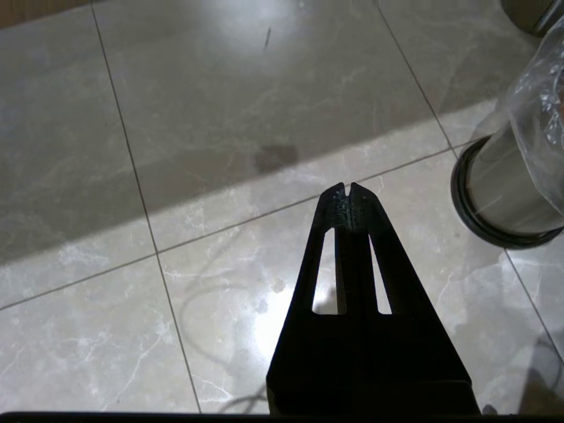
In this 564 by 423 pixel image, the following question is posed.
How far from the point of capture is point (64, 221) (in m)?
0.759

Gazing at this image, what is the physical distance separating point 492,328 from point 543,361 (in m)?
0.099

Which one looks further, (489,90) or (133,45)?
(133,45)

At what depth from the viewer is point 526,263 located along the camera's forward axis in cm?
67.4

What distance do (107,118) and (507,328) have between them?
34.29 inches

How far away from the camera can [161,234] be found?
0.737 meters

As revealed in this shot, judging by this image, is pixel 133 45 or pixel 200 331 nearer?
pixel 200 331

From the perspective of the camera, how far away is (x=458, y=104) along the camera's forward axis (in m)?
0.784

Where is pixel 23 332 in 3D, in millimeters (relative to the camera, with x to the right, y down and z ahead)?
(-448, 212, 705)

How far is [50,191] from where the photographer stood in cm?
78.0

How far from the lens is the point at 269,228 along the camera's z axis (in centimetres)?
72.9

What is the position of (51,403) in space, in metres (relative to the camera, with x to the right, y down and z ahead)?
(-0.340, 0.286, 0.595)

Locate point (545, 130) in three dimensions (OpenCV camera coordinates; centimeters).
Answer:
(31.1, -9.6, 42.9)

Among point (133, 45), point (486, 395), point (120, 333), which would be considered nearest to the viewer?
point (486, 395)

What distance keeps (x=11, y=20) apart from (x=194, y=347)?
0.839 m

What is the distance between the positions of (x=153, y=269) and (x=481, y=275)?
59.9 centimetres

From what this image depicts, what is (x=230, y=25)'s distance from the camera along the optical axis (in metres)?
0.882

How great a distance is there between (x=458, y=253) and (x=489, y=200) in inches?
4.50

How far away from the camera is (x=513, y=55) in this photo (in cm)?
81.1

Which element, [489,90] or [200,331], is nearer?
[200,331]

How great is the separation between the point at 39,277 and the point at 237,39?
0.621m

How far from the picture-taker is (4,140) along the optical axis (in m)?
0.822

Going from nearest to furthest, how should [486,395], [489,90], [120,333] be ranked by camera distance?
[486,395] → [120,333] → [489,90]
